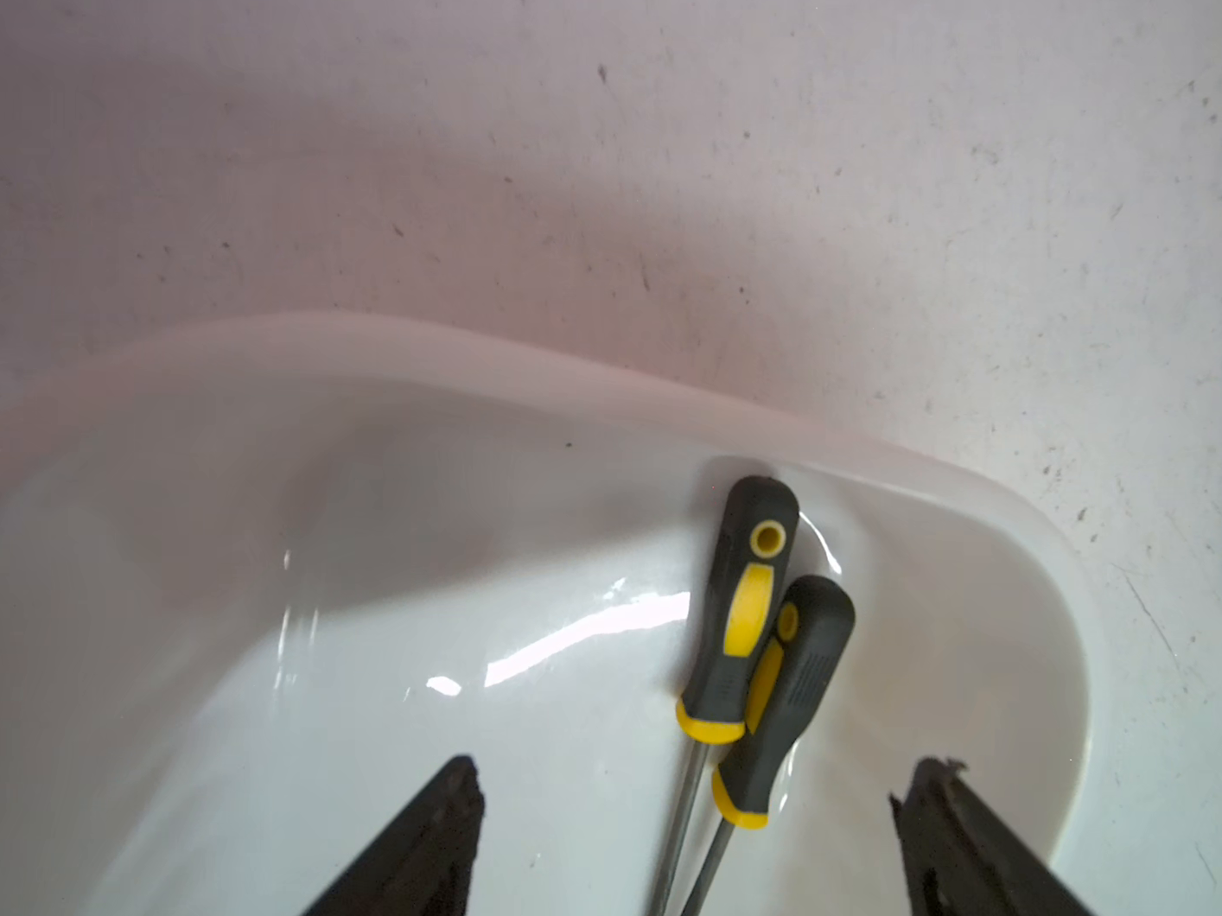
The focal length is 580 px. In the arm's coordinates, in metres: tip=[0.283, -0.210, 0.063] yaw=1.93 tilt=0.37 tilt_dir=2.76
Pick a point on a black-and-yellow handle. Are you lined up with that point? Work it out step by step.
Black-and-yellow handle: at (817, 611)
Going straight down, the gripper lands at: (639, 639)
Offset right in the picture ≈ 0.039 m
Offset up in the picture ≈ 0.011 m
Picture right, in the arm's axes = (cos(yaw), sin(yaw)) = (cos(1.93), sin(1.93)) = (-0.352, 0.936)
Picture up, in the arm's axes = (-sin(yaw), cos(yaw)) = (-0.936, -0.352)
Move = offset right * picture right + offset up * picture up = 0.039 * (-0.352, 0.936) + 0.011 * (-0.936, -0.352) = (-0.024, 0.033) m
Goal = tip + move = (0.283, -0.210) + (-0.024, 0.033) = (0.259, -0.177) m
Distance to move = sqrt((-0.024)^2 + 0.033^2) = 0.041 m
Lined up (within 0.02 m)? 0.041 >= 0.02, so no
